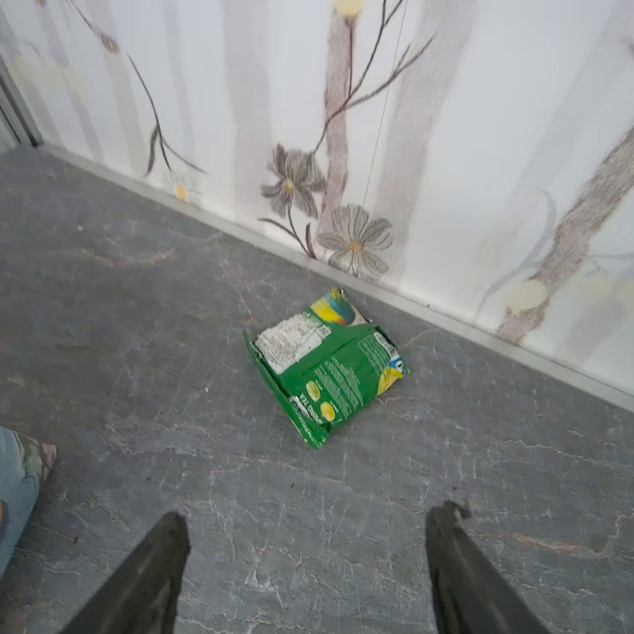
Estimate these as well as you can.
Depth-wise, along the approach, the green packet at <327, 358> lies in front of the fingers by 0.258 m.
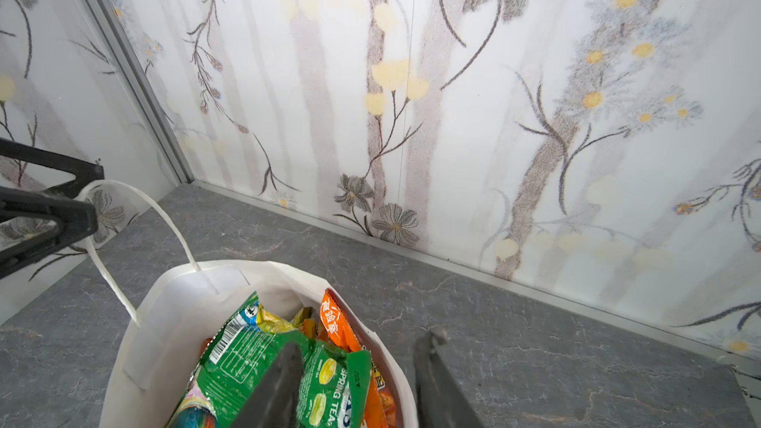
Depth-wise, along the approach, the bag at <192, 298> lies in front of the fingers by 0.141 m.
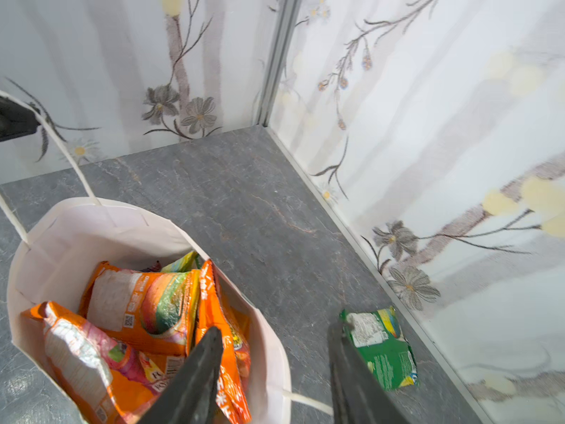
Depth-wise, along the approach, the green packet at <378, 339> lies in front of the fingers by 0.230 m.
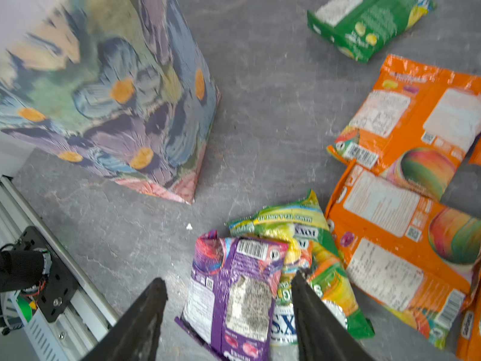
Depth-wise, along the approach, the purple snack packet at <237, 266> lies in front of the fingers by 0.109 m.
